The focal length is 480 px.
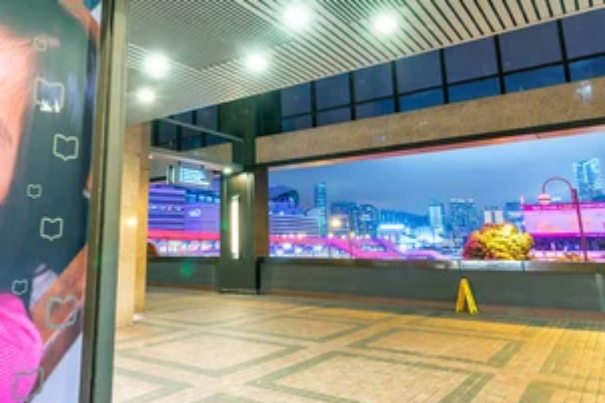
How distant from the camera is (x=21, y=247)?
1.56m

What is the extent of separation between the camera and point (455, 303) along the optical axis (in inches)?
473

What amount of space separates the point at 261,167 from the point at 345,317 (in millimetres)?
5851

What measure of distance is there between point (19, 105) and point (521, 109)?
36.7ft

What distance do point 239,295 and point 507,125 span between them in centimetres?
852

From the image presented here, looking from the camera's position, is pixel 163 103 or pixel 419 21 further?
pixel 163 103

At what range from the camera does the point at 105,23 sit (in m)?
1.93

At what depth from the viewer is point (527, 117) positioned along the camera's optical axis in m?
11.0

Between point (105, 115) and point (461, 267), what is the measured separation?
11.1 meters

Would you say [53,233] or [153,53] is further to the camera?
[153,53]

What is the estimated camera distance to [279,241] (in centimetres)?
1533

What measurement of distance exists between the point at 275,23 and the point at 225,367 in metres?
4.32

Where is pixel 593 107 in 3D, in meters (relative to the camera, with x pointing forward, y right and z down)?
(10.39, 5.73, -1.98)

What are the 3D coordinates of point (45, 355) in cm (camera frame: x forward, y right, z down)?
(165, -93, 54)

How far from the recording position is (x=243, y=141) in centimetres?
1473

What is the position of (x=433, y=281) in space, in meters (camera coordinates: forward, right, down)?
(12.29, 3.00, 1.83)

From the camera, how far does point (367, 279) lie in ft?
43.0

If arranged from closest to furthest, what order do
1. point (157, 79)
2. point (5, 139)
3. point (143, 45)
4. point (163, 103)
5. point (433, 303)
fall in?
point (5, 139) < point (143, 45) < point (157, 79) < point (163, 103) < point (433, 303)

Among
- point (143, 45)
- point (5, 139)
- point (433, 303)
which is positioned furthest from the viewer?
point (433, 303)

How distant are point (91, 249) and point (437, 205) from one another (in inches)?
1217

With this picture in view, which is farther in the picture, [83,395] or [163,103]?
[163,103]

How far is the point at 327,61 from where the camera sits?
277 inches

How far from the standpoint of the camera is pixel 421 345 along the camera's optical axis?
7727mm
